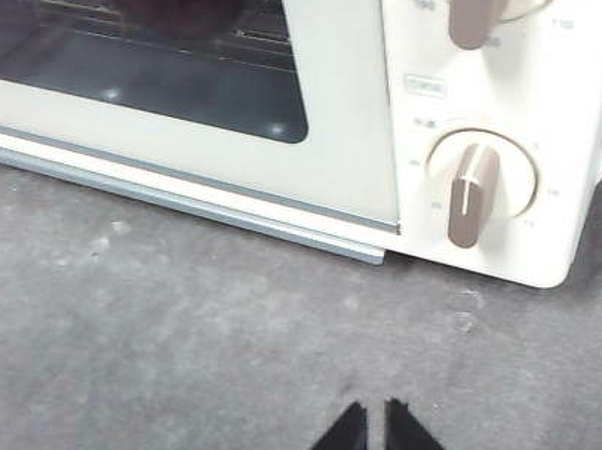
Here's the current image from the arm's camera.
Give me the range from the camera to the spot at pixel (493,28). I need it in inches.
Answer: I'd say 6.4 in.
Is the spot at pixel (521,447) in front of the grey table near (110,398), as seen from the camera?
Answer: Yes.
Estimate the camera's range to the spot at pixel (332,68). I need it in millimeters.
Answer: Its depth is about 217 mm.
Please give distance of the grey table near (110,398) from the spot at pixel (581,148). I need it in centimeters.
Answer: It comes to 19.9 cm.
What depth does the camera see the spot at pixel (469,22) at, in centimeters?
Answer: Roughly 16.0 cm.
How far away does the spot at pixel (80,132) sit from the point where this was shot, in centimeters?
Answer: I'd estimate 31.9 cm.
